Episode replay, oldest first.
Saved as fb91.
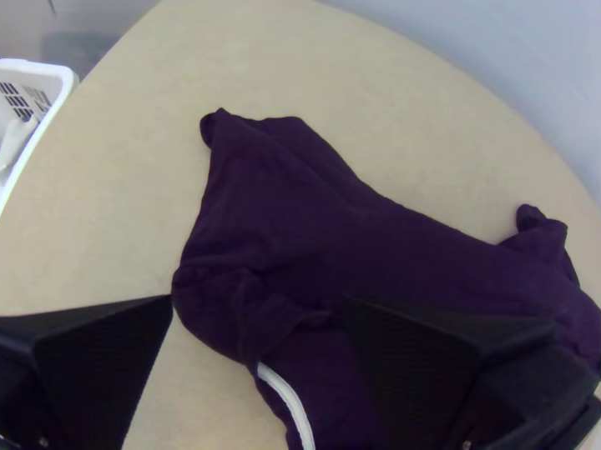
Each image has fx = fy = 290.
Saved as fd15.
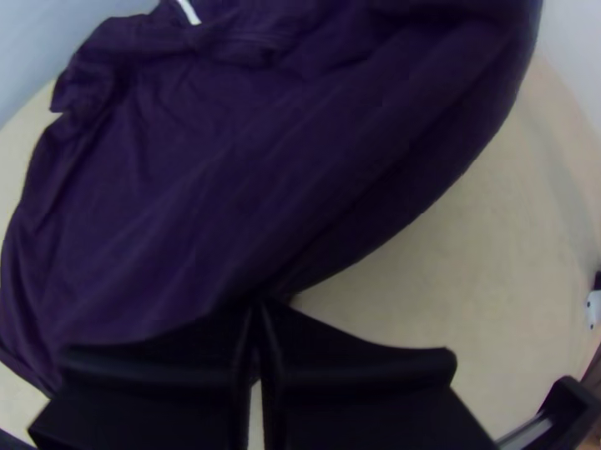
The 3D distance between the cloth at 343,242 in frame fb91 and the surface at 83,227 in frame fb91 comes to 7.9 inches.
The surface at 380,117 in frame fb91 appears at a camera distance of 10.0 inches.
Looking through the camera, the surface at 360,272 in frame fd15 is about 8.5 inches away.
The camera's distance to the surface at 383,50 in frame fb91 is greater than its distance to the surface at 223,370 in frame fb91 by 4.3 inches.
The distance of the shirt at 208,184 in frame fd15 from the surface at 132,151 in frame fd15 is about 3.5 inches.
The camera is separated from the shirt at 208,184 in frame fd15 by 8.2 inches.
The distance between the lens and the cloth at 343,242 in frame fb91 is 7.8 inches.
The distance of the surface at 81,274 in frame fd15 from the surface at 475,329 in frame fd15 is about 13.8 inches.
